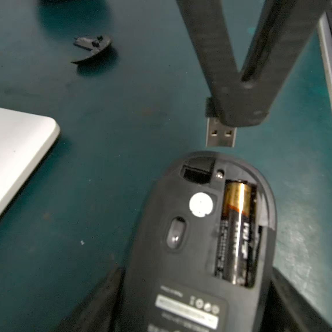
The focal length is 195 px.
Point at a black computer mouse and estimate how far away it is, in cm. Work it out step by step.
Pixel: (199, 241)
Endpoints: (132, 242), (271, 268)
Span in pixels = √((271 − 132)² + (268 − 242)²) = 141 px
True span ≈ 5.3 cm
Distance = focal length × true span / span in pixels = 195 × 5.3 / 141 = 7.3 cm
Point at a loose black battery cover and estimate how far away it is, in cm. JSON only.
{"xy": [93, 47], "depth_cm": 20.6}
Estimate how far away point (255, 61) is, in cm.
6.4
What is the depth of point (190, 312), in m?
0.062
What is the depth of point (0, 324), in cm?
9.0
